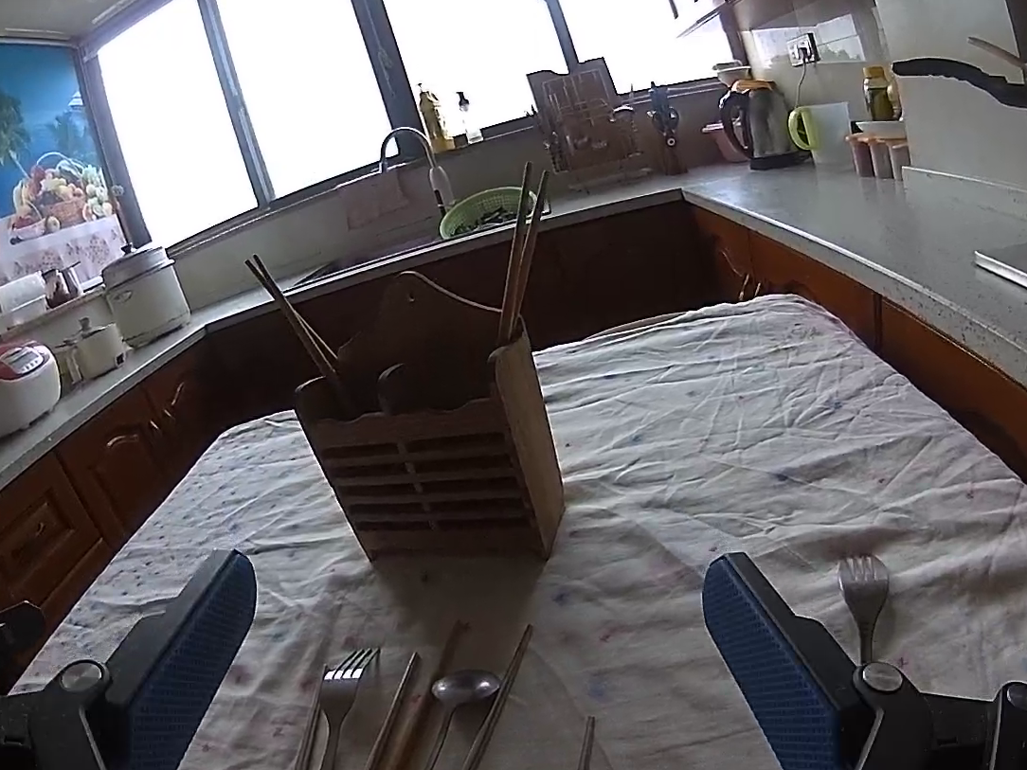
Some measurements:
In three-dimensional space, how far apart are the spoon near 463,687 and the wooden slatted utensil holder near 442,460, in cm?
13.9 centimetres
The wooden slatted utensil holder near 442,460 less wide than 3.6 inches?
no
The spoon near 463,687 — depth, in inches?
11.0 inches
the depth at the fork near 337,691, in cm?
28.8 centimetres
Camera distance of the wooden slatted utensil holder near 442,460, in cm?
36.1 centimetres
